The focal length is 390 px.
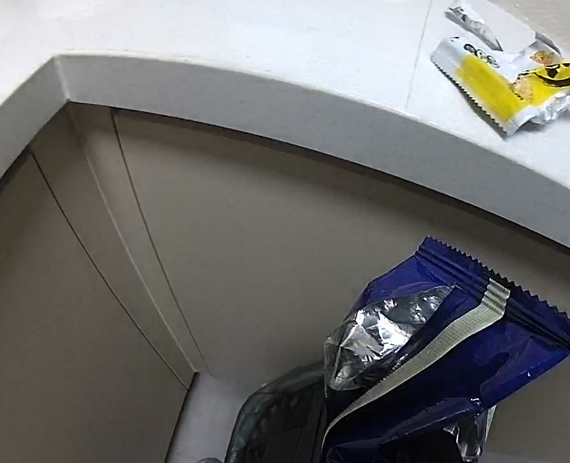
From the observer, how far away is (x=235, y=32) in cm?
20.1

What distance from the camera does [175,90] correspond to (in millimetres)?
195

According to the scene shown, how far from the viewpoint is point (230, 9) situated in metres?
0.220

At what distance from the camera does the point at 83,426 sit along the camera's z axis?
36.3cm

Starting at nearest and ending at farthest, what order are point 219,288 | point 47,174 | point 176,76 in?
point 176,76, point 47,174, point 219,288

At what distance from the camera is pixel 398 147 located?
17.9cm

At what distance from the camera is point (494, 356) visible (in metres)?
0.083

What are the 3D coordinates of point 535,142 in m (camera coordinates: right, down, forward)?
(0.123, -0.051, 0.169)

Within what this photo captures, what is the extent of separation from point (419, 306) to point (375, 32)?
186 mm

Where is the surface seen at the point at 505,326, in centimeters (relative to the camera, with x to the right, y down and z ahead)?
(5.5, 2.3, 8.6)

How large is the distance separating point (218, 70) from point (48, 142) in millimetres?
151

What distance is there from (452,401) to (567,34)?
0.422 metres

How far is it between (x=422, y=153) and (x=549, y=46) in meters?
0.128

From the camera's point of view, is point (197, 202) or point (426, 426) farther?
point (197, 202)

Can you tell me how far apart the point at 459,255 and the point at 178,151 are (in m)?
0.208

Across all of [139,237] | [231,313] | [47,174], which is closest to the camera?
[47,174]

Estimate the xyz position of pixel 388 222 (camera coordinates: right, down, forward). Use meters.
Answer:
(0.067, -0.007, 0.251)

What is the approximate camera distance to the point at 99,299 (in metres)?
0.374

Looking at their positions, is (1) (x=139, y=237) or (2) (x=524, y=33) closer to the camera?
(2) (x=524, y=33)

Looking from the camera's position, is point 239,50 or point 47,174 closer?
point 239,50

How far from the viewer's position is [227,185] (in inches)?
10.84

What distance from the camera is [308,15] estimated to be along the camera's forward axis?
22.0 cm

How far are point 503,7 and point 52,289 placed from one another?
1.582 feet
